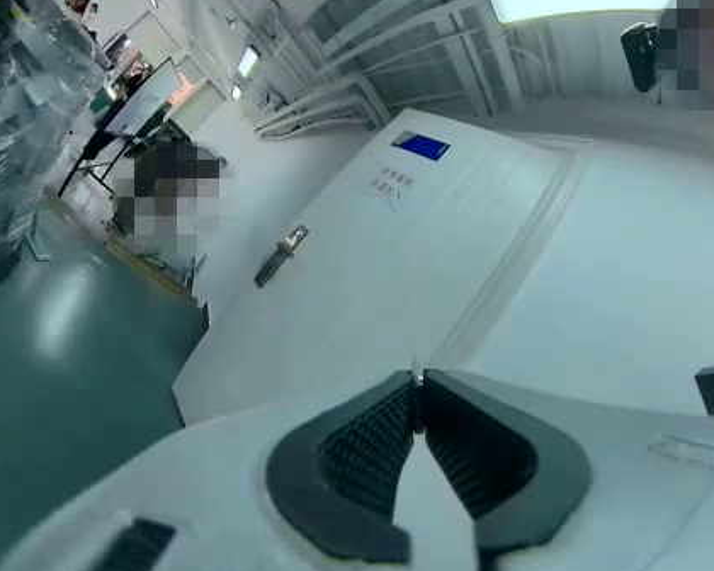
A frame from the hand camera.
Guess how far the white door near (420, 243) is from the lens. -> 37 inches.
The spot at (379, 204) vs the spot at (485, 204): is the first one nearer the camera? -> No.
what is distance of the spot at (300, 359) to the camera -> 39 inches.
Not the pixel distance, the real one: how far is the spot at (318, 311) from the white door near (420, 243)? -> 19 inches.
